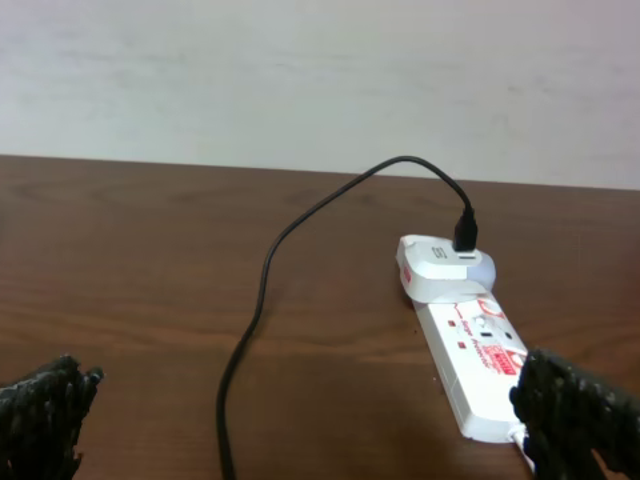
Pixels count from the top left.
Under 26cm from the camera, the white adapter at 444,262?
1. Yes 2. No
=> 2
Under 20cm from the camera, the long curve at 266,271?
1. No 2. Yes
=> 1
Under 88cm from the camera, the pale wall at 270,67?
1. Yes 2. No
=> 1
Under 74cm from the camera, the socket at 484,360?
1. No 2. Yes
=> 2
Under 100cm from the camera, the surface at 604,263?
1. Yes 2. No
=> 1
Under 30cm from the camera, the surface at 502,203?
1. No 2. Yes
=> 1
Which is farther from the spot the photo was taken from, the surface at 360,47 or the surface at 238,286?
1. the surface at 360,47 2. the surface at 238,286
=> 1
